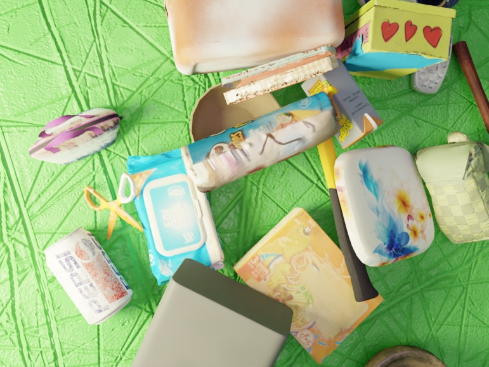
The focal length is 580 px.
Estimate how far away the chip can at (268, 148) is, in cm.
86.0
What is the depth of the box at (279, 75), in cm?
85.9
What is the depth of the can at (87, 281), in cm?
88.5
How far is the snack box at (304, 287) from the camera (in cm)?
92.7
